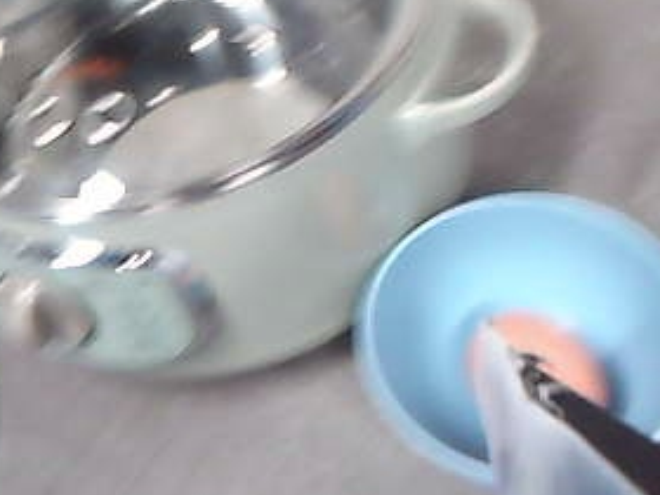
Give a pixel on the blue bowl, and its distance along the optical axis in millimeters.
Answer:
[642, 258], 411 millimeters

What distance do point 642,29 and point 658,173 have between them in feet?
0.294

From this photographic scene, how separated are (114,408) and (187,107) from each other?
16.1 centimetres

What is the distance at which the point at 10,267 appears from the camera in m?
0.383

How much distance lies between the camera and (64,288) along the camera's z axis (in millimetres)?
379

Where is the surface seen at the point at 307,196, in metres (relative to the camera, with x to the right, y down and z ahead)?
(-0.008, -0.018, 0.372)

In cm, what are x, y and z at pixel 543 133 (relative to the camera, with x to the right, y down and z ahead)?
(10.1, -5.4, 51.0)

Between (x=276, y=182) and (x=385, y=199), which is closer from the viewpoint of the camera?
(x=276, y=182)

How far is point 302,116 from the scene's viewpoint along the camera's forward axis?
0.516m

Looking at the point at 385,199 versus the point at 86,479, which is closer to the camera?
the point at 385,199

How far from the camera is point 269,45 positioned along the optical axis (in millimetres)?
523

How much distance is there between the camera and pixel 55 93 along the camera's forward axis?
1.622 feet

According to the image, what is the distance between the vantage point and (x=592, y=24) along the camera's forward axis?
21.40 inches

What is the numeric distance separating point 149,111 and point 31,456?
18.0 centimetres

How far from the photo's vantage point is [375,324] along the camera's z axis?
0.410 m

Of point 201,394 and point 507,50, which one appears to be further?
point 201,394

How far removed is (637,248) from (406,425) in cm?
11.1

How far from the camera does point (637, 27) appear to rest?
53.8 centimetres
